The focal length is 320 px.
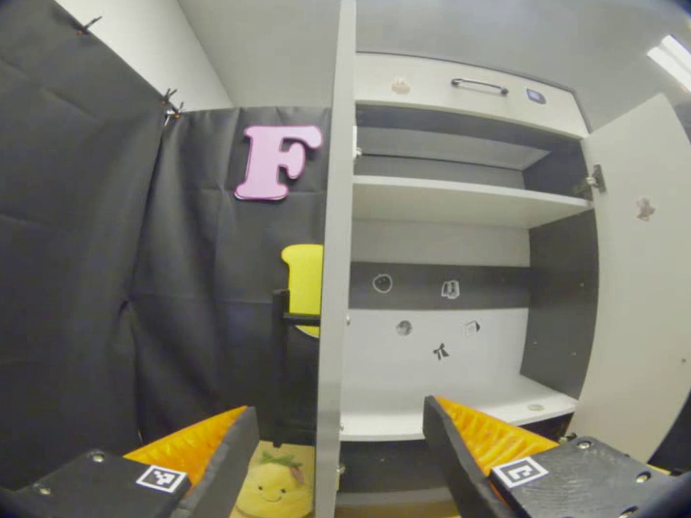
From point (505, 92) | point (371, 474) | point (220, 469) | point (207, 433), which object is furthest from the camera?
point (371, 474)

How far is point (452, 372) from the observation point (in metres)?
0.25

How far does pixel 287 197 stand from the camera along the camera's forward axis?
38.6 cm

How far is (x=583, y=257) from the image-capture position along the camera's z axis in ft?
0.63

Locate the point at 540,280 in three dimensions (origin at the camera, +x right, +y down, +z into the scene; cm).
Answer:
(18.2, 2.4, 24.6)

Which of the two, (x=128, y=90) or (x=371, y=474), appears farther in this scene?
(x=128, y=90)

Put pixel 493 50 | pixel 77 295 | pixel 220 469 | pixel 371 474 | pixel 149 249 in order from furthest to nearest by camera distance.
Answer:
pixel 493 50 → pixel 149 249 → pixel 77 295 → pixel 371 474 → pixel 220 469

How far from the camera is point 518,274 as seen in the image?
0.844 ft

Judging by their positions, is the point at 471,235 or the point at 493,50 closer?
the point at 471,235

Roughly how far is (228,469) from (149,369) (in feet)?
1.17

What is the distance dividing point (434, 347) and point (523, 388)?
0.10m

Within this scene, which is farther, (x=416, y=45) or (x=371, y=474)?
(x=416, y=45)

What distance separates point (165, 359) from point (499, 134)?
1.531 ft

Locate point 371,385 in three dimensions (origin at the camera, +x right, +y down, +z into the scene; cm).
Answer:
(2.2, 11.9, 23.8)

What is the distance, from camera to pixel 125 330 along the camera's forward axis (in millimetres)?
331

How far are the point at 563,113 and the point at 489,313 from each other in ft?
0.68

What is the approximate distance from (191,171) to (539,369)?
502mm

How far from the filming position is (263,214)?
38.0 cm

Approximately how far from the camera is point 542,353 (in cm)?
23.3

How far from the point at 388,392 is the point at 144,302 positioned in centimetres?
33.3

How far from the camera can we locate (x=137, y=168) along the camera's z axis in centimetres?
35.4

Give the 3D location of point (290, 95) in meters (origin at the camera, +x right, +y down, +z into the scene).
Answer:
(-0.202, -0.700, 1.000)

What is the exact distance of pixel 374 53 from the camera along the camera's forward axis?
0.18m
